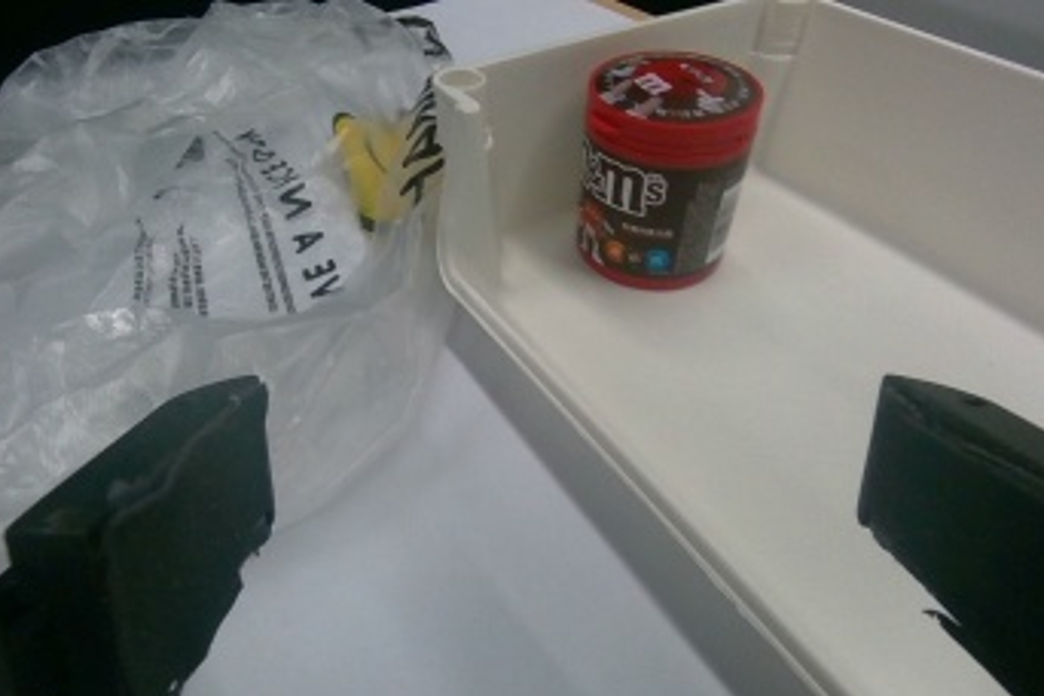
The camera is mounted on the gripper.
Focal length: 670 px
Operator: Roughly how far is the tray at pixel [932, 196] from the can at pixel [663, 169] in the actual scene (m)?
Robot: Somewhere around 0.136 m.
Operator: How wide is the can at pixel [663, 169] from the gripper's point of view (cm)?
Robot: Roughly 5.7 cm.
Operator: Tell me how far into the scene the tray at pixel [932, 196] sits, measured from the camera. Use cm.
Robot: Approximately 28.3 cm.
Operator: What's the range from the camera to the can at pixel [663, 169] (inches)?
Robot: Roughly 9.2 in from the viewpoint.
